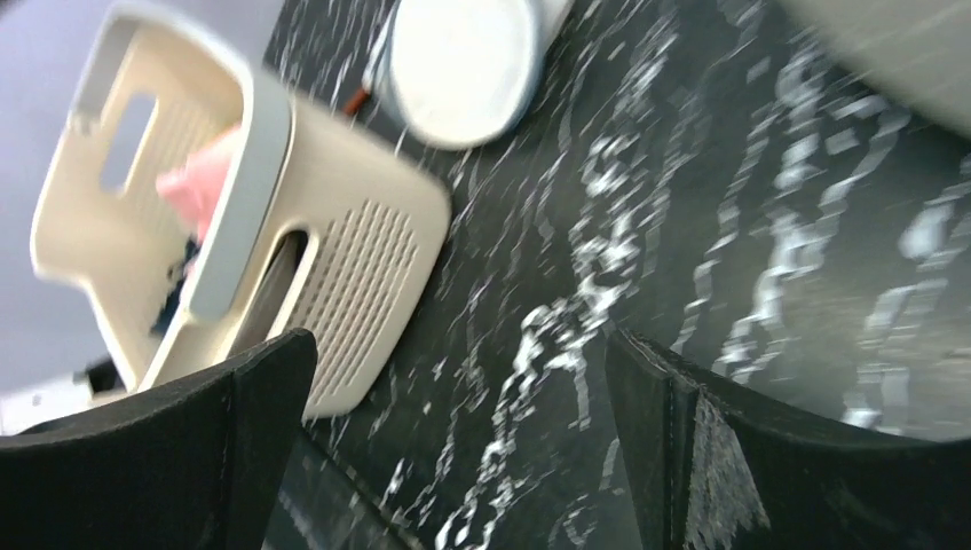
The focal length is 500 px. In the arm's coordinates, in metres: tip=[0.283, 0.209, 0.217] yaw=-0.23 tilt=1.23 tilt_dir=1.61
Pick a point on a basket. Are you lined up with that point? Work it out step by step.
Basket: pixel (322, 183)
Going straight down, the gripper lands at: (662, 374)
Offset right in the image ≈ -0.157 m
Offset up in the image ≈ 0.119 m
Image right, in the arm's axes = (cos(yaw), sin(yaw)) = (cos(-0.23), sin(-0.23)) = (0.974, -0.228)
Image up, in the arm's axes = (-sin(yaw), cos(yaw)) = (0.228, 0.974)
Move = offset right × image right + offset up × image up = -0.157 × (0.974, -0.228) + 0.119 × (0.228, 0.974) = (-0.126, 0.152) m
Goal = tip + move = (0.283, 0.209) + (-0.126, 0.152) = (0.157, 0.361) m
Distance to move = √((-0.126)² + 0.152²) = 0.197 m
Lined up (within 0.02 m)? 0.197 ≥ 0.02, so no
